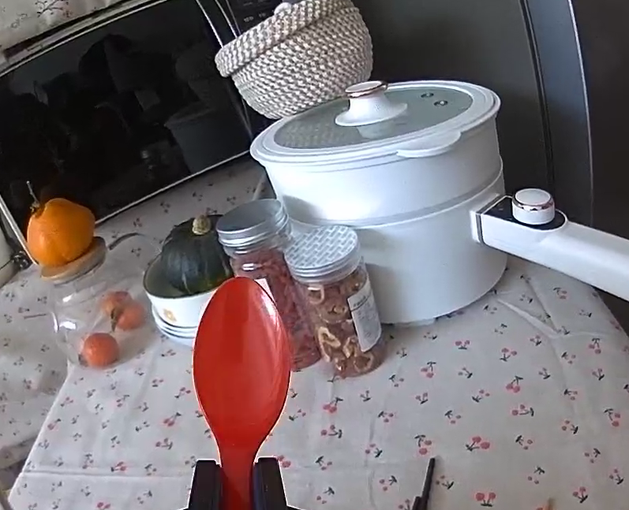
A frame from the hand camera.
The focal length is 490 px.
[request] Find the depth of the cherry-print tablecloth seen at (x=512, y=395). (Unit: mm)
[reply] approximately 345 mm
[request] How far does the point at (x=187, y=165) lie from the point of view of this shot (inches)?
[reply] approximately 25.1 in
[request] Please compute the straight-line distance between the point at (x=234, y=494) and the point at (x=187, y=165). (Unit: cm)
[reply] approximately 58.3 cm
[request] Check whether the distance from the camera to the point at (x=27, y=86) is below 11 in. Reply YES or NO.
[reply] NO
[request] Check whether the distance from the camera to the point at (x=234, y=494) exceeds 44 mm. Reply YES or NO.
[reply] YES
